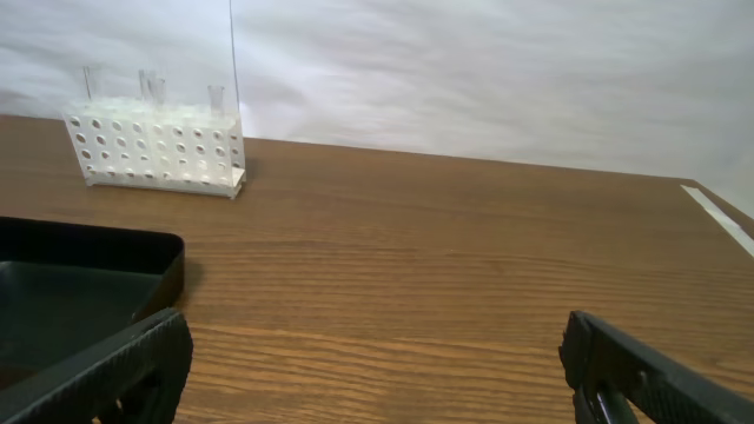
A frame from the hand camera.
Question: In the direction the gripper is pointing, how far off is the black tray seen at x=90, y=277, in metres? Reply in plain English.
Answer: The approach-axis offset between the TCP and the black tray seen at x=90, y=277 is 0.190 m.

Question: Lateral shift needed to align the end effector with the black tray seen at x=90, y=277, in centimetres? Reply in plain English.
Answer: Seen from the wrist camera, the black tray seen at x=90, y=277 is offset from the fingertips by 25.2 cm left.

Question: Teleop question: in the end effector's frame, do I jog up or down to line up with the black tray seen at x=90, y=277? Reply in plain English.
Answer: For pointing at the black tray seen at x=90, y=277, the required vertical shift in the gripper's own frame is down.

